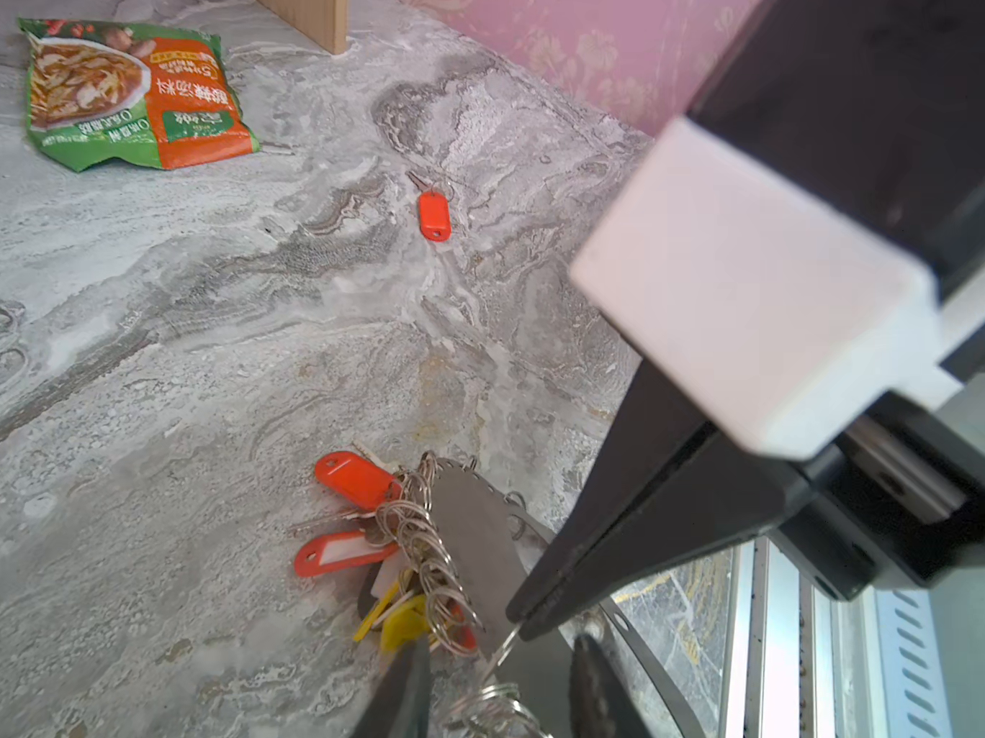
Suppose the fingertips of the gripper sit at the origin. Along the camera axes, x right, y down, z forward, where is the soup packet, in cm?
Answer:
-24.5, -23.0, 22.6
how far away is the red-tagged key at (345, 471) from the gripper's fingertips in x, y and z? use cm and camera axes x right, y down, z forward, measuring from the fingertips.
Answer:
-7.3, -1.2, 13.8
